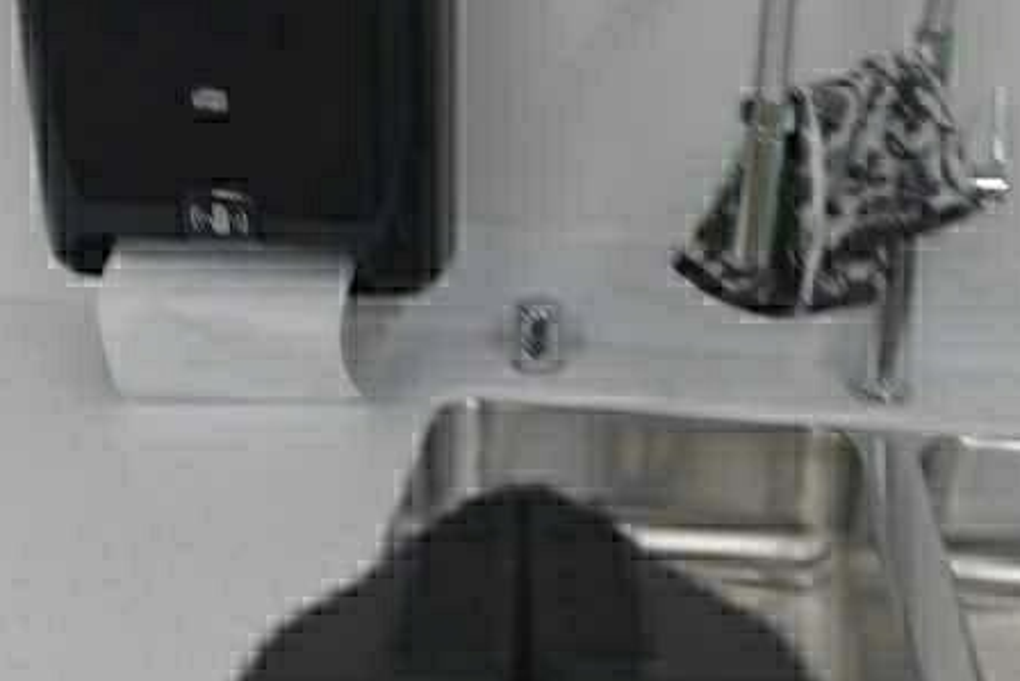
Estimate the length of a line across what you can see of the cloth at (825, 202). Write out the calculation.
True size ≈ 21.3 cm
Edges: (716, 298), (945, 99)
Apparent size = √((945 - 716)² + (298 - 99)²) = 303 px
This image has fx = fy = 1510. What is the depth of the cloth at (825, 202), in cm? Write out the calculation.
Distance from the camera = focal length · true size / apparent size = 1510 · 21.3 / 303 = 106.1 cm
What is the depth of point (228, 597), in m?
0.930
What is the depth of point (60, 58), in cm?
103.9
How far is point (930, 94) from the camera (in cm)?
104.9
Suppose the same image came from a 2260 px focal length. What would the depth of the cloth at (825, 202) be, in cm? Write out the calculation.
Distance from the camera = focal length · true size / apparent size = 2260 · 21.3 / 303 = 158.9 cm
